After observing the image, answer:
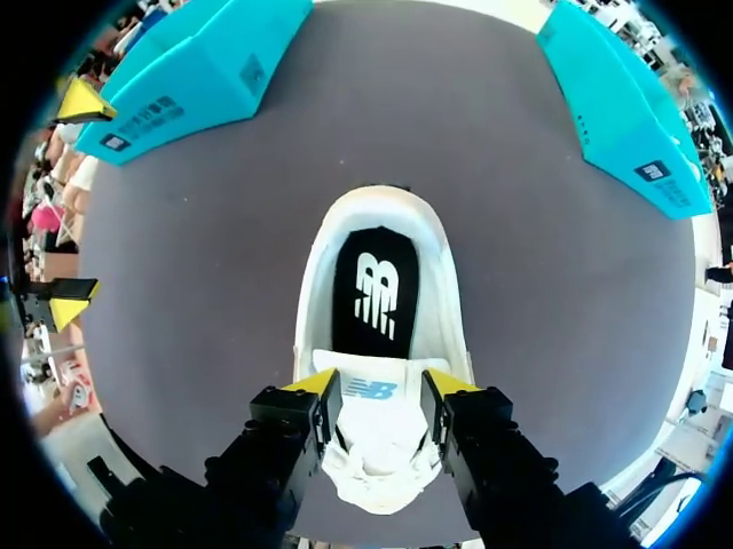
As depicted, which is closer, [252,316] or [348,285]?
[348,285]

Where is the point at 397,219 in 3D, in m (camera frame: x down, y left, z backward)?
(-0.025, -0.006, -0.094)

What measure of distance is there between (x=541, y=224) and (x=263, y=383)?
32.7 centimetres

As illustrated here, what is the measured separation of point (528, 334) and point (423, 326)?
0.134 meters

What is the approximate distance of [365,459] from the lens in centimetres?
14.2

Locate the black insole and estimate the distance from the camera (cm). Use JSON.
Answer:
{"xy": [375, 291], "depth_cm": 16.4}

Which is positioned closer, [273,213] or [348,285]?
[348,285]

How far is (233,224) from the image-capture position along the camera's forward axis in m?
0.204

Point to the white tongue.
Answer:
[372, 395]

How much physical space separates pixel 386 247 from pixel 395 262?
1.2cm

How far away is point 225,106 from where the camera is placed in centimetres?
16.9

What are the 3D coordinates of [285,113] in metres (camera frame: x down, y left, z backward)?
(-0.183, 0.105, -0.200)

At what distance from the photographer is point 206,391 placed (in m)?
0.210

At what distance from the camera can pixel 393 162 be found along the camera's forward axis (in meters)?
0.203

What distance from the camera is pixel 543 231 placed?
20.4 cm

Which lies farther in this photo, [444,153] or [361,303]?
[444,153]

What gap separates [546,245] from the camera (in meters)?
0.205

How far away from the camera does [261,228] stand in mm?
204

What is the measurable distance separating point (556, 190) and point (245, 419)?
43.4cm
